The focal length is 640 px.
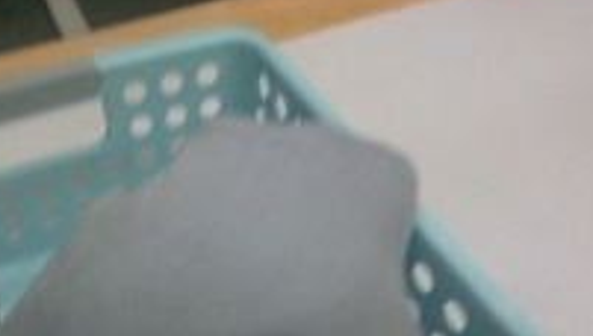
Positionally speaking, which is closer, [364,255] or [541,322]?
[364,255]

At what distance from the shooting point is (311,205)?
118mm

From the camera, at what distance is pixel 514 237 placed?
29.8 cm

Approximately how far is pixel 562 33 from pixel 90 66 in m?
0.315

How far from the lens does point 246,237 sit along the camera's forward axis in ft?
0.368

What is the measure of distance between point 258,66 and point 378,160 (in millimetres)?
120

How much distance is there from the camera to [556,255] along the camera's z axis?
11.49 inches

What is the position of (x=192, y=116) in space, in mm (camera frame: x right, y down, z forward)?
(-43, -21, 267)

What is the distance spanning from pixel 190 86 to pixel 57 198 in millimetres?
71

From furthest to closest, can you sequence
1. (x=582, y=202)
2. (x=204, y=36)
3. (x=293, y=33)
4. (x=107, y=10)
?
(x=107, y=10) > (x=293, y=33) > (x=582, y=202) > (x=204, y=36)

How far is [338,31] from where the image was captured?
42.1 cm

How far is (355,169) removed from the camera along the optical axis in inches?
5.22

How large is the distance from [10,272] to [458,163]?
221mm

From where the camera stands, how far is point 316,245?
0.115m

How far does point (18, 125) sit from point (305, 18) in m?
0.217

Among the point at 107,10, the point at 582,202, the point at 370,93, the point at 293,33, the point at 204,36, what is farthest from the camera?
the point at 107,10

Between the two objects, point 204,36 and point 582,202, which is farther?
point 582,202

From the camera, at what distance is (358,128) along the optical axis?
35.0 centimetres

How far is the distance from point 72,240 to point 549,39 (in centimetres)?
37.4

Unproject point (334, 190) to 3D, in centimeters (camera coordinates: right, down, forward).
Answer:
(0.7, 0.4, 12.3)

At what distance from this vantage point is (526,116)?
1.198 feet

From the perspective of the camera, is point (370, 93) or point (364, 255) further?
point (370, 93)

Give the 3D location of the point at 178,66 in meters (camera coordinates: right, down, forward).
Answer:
(-0.047, -0.039, 0.252)
